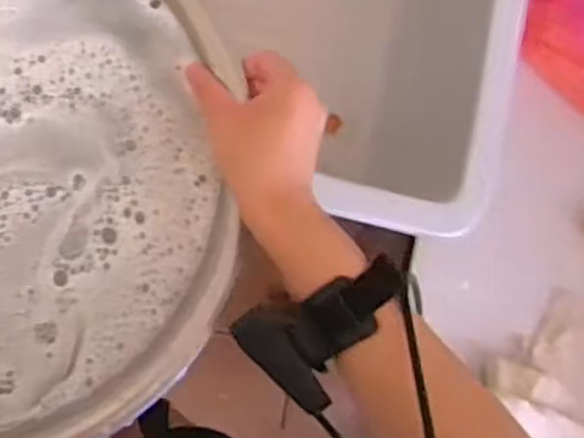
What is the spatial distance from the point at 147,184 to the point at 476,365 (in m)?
0.410

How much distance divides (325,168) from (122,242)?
0.418m

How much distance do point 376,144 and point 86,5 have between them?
43.7 cm

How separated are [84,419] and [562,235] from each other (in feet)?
1.730

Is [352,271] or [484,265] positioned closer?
[352,271]

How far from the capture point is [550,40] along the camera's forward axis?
2.525ft

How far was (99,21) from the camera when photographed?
50.5 cm

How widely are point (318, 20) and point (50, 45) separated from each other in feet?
1.475

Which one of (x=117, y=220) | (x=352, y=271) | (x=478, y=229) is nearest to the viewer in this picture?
(x=352, y=271)

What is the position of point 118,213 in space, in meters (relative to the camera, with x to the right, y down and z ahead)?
(-0.118, -0.004, 0.511)

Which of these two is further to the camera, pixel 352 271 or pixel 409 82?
pixel 409 82

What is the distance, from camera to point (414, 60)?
0.842 meters

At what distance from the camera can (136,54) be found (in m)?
0.514

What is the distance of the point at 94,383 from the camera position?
0.501 metres

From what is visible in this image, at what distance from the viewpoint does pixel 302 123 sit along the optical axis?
487 mm

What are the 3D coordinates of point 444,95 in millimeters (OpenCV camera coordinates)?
(145, -125, 820)

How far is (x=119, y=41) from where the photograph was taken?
20.08 inches

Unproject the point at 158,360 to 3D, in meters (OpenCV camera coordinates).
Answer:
(-0.087, 0.090, 0.495)

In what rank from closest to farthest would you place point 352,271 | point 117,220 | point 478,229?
1. point 352,271
2. point 117,220
3. point 478,229

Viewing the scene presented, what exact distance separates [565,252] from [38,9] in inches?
22.22

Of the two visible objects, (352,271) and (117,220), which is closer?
(352,271)

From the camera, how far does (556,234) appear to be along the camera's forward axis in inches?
32.26

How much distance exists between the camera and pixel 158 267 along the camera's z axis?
1.702 ft
